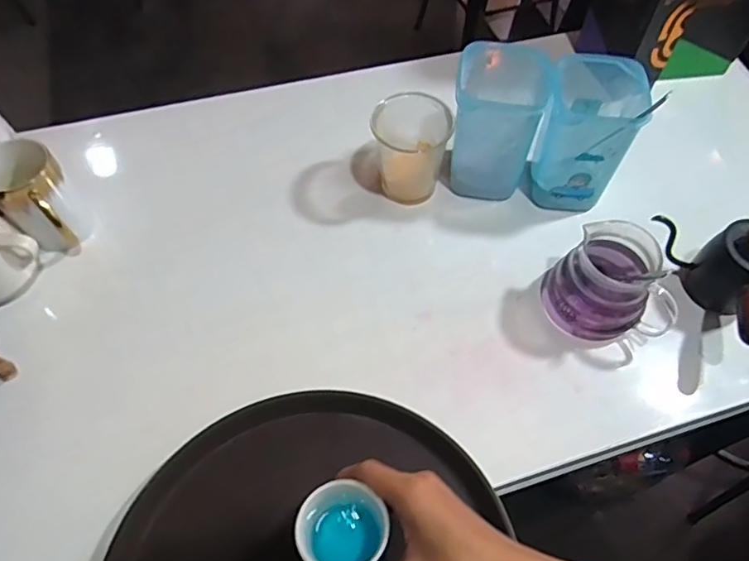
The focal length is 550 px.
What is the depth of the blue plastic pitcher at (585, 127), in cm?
63.3
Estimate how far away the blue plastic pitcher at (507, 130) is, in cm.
64.0
